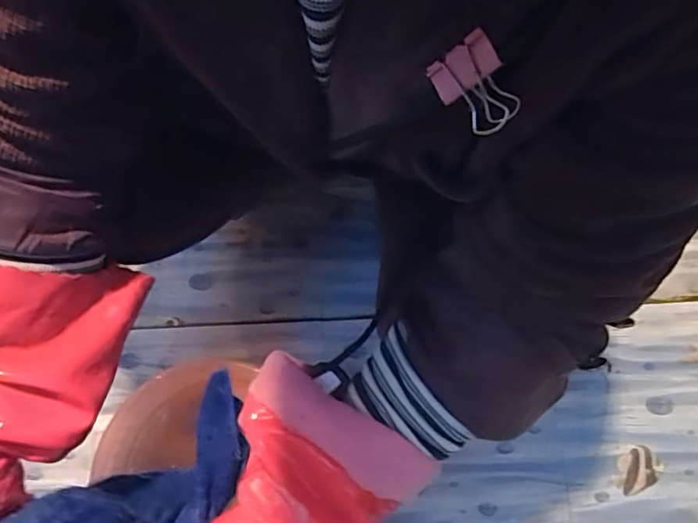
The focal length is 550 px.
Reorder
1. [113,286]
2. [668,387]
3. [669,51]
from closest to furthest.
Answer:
[669,51], [113,286], [668,387]

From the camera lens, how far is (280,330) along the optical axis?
0.75 m

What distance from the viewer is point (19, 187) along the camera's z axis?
33.7 cm

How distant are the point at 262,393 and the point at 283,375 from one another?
17mm

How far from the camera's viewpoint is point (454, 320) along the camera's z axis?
1.110ft

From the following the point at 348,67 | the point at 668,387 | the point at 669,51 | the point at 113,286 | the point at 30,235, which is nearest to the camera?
the point at 669,51

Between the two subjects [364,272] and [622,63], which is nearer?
[622,63]

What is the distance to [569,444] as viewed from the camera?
2.341 ft

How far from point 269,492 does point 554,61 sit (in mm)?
285

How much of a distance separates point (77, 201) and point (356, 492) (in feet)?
0.82

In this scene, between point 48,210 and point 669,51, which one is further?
point 48,210

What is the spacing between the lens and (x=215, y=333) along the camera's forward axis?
74.4 centimetres

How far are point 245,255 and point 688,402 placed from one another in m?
0.62

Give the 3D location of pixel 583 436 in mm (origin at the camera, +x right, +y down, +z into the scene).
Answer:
(304, 227, 715)

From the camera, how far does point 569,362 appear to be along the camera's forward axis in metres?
0.33

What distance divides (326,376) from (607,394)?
519mm

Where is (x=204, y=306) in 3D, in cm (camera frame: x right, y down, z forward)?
(-19.8, 6.2, 75.7)

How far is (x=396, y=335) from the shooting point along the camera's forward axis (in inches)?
14.59

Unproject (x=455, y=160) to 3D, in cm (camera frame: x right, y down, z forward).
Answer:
(5.3, -5.0, 27.3)

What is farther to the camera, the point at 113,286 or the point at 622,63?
the point at 113,286

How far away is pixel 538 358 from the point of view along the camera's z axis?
321mm

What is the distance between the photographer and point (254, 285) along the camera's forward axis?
2.515ft

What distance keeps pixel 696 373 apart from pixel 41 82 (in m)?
0.79
